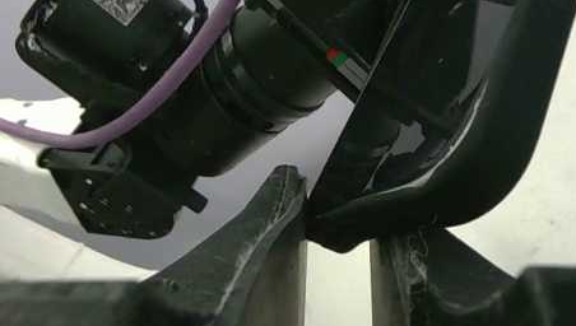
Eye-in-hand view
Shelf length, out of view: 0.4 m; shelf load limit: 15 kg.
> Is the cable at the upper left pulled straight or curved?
Curved
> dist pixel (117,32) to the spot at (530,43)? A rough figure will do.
Best guess: 20 cm.
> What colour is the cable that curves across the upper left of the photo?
The cable is purple.
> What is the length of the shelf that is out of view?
The shelf is 0.4 m long.
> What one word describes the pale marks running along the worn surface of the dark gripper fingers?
Scratches
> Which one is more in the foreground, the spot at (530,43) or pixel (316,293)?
The spot at (530,43), I think.
